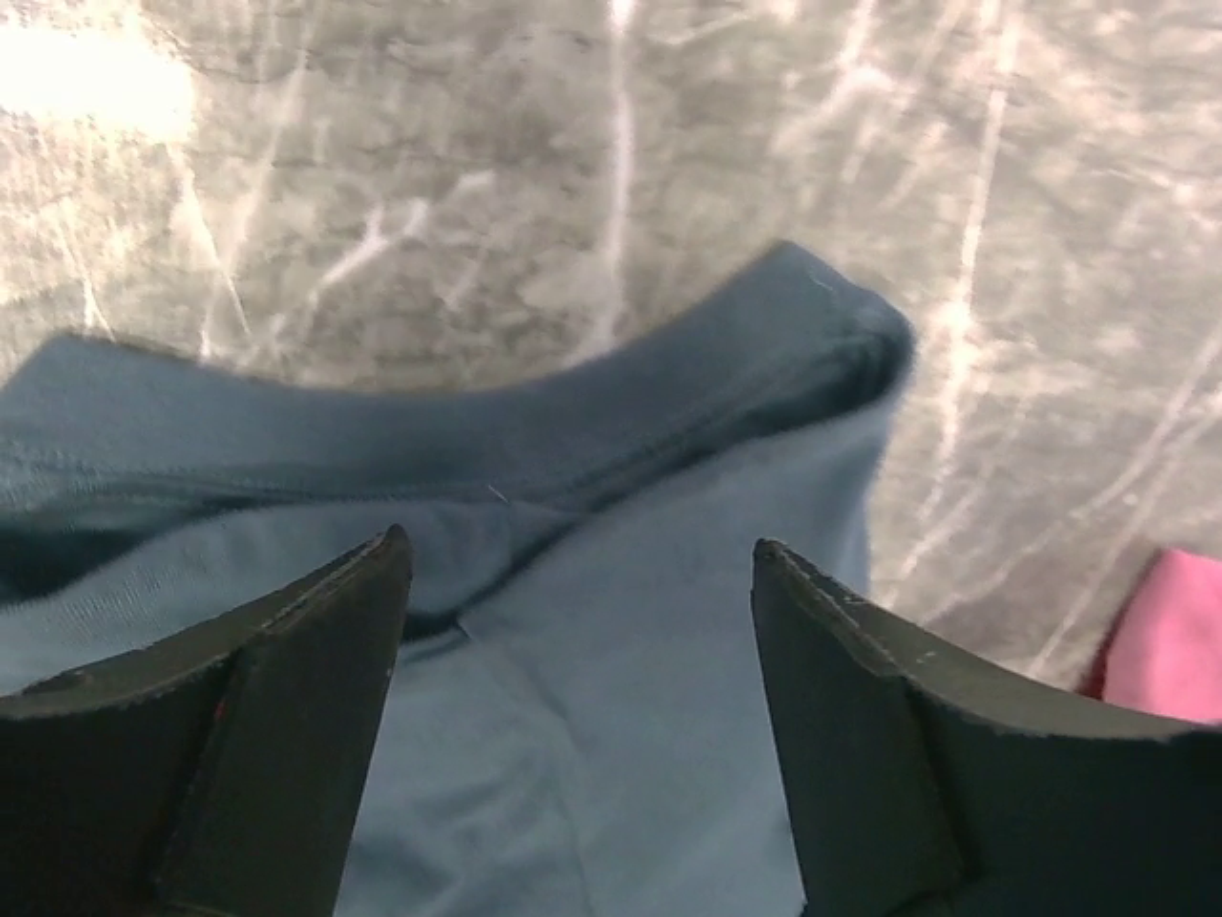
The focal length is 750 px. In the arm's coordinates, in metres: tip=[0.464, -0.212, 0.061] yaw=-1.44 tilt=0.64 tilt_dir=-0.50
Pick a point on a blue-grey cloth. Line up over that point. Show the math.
Blue-grey cloth: pixel (575, 759)
Where the gripper would land: (515, 474)
Gap right in the picture ~ 0.013 m
Gap up in the picture ~ -0.092 m
Picture right, in the arm's axes = (cos(yaw), sin(yaw)) = (cos(-1.44), sin(-1.44)) = (0.130, -0.991)
Picture up, in the arm's axes = (-sin(yaw), cos(yaw)) = (0.991, 0.130)
Move = gap right * picture right + gap up * picture up = 0.013 * (0.130, -0.991) + (-0.092) * (0.991, 0.130) = (-0.089, -0.025) m
New position = tip + move = (0.464, -0.212) + (-0.089, -0.025) = (0.375, -0.237) m
Distance to move = sqrt((-0.089)**2 + (-0.025)**2) = 0.092 m
Lined up to begin with (within 0.02 m)? 0.092 >= 0.02, so no
